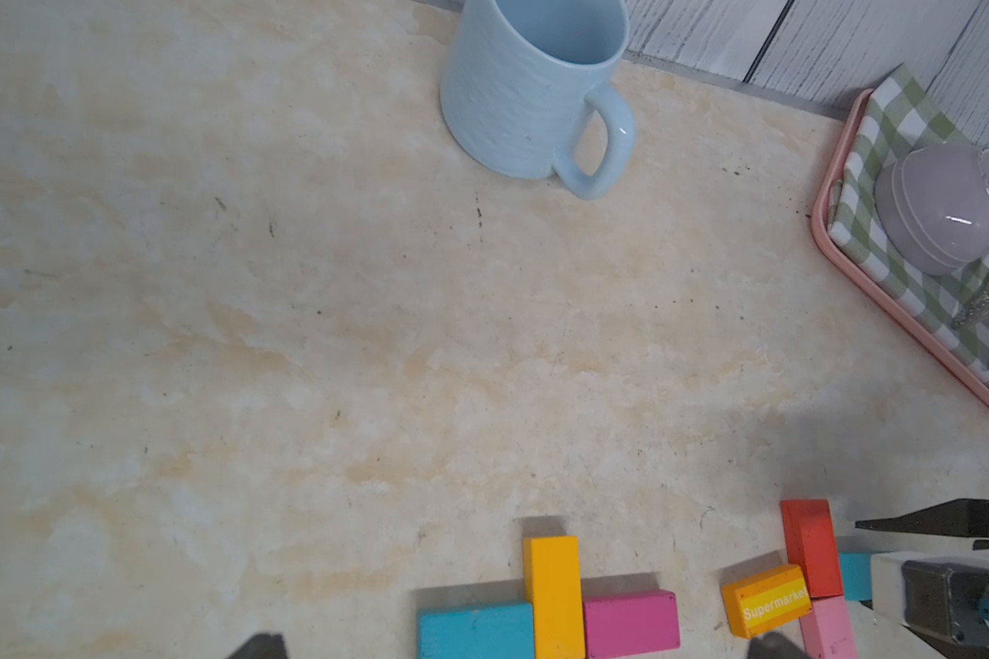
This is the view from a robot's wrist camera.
Prompt: Along the viewing direction, how far away is the light-blue mug near (517, 46)? (in cm) Tell me briefly.
Response: Approximately 25.1 cm.

Prompt: Right or left: which way to slide the gripper toward the yellow block near (550, 552)? Answer in a sentence.
Response: The answer is right.

Prompt: Where is the pink tray near (833, 252) left-right relative to the gripper fingers, and how far? (in cm) Reply in plain English.
Response: Roughly 28.4 cm to the right for the pink tray near (833, 252).

Prompt: I need to line up with the pink block near (630, 623). How far sideways? (in cm) Tell me briefly.
Response: Maybe 7.3 cm to the right.

Prompt: how far should the hand go to the side and up or down to be in front of the light-blue mug near (517, 46)
(in cm) Answer in a sentence.
Response: Translate 0.9 cm to the right and 12.0 cm up.

